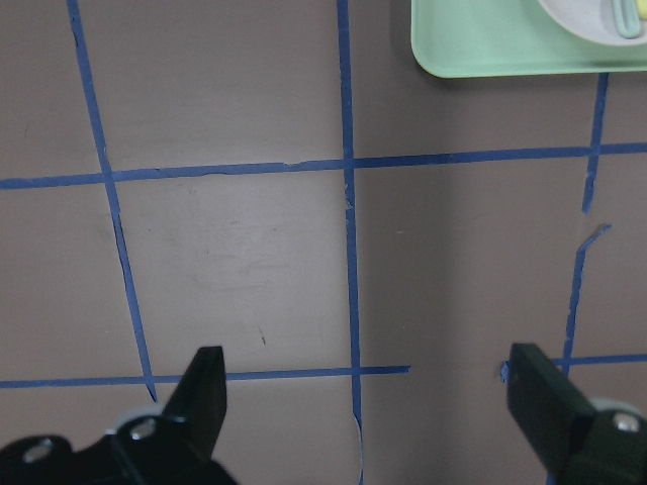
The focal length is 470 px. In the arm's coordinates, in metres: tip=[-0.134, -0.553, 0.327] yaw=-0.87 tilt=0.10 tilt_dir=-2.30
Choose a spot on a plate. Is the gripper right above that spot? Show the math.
Plate: pixel (587, 19)
Spot straight below the gripper: (345, 180)
Error right in the image ≈ 0.218 m
Error up in the image ≈ 0.142 m
Image right, in the arm's axes = (cos(yaw), sin(yaw)) = (cos(-0.87), sin(-0.87)) = (0.645, -0.764)
Image up, in the arm's axes = (-sin(yaw), cos(yaw)) = (0.764, 0.645)
Move = error right * image right + error up * image up = 0.218 * (0.645, -0.764) + 0.142 * (0.764, 0.645) = (0.249, -0.075) m
Goal = tip + move = (-0.134, -0.553) + (0.249, -0.075) = (0.115, -0.628) m
Length of the move = sqrt(0.249^2 + (-0.075)^2) = 0.260 m
Lined up (within 0.02 m)? 0.260 >= 0.02, so no
